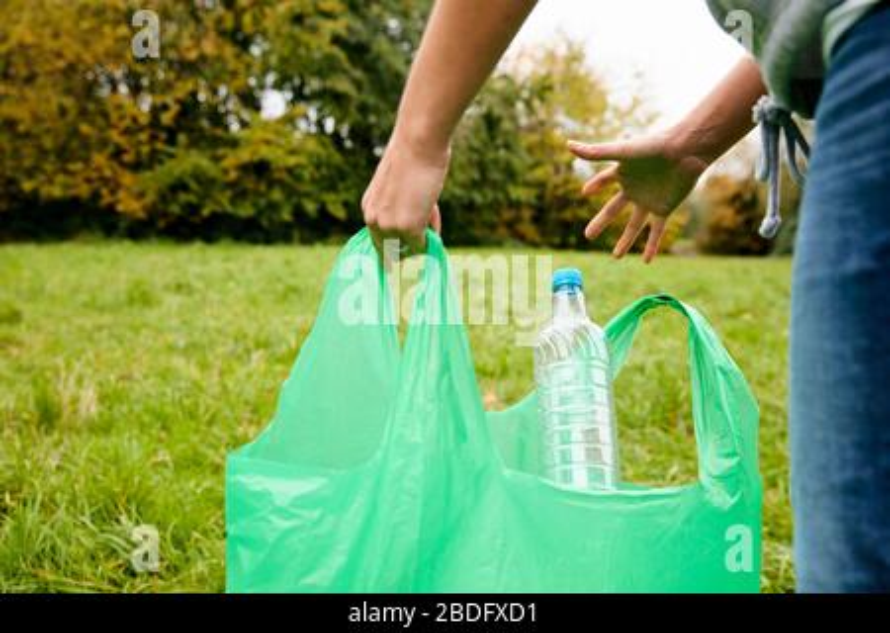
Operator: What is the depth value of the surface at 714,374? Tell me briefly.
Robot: I'd estimate 1.23 m.
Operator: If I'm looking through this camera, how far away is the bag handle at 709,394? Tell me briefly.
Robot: Approximately 1.25 m.
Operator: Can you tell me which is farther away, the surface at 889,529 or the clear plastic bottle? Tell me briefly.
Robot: The clear plastic bottle, by depth.
